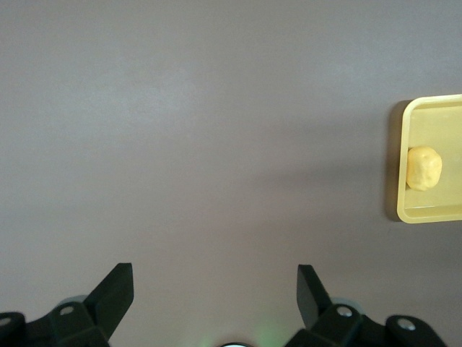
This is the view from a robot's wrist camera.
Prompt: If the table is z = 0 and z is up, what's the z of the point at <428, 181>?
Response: Its height is 3.1 cm.

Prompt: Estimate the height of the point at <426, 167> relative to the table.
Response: It's 3.1 cm up.

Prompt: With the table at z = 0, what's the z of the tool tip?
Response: The tips are 42.4 cm up.

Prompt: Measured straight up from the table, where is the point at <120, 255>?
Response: It's 0.0 cm up.

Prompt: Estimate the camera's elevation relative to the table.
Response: It's 57.2 cm up.

